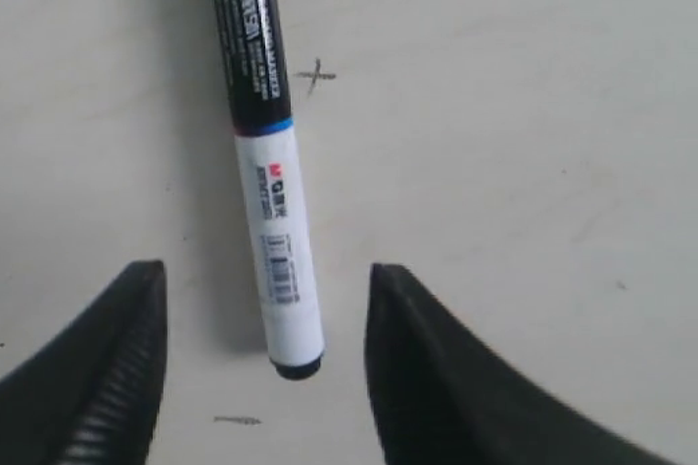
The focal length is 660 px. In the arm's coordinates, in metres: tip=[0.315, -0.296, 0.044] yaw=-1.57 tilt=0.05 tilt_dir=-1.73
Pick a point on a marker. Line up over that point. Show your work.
Marker: at (264, 153)
Where the gripper would land: (265, 207)
Error right in the picture ≈ 0.000 m
Error up in the picture ≈ 0.014 m
Picture right, in the arm's axes = (cos(yaw), sin(yaw)) = (cos(-1.57), sin(-1.57)) = (0.001, -1.000)
Picture up, in the arm's axes = (-sin(yaw), cos(yaw)) = (1.000, 0.001)
Move = error right * picture right + error up * picture up = 0.000 * (0.001, -1.000) + 0.014 * (1.000, 0.001) = (0.014, 0.000) m
Goal = tip + move = (0.315, -0.296) + (0.014, 0.000) = (0.329, -0.296) m
Distance to move = sqrt(0.014^2 + 0.000^2) = 0.014 m
Lined up to begin with (within 0.02 m)? 0.014 < 0.02, so yes
